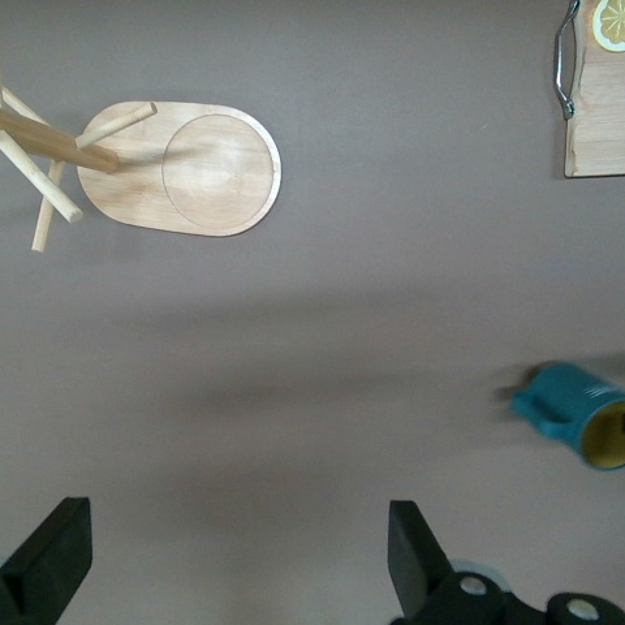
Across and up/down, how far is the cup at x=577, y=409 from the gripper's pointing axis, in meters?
right by 0.301 meters, down by 0.053 meters

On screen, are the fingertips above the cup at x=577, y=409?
no

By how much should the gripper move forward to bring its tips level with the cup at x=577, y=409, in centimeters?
~31.3 centimeters

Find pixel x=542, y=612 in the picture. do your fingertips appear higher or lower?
higher

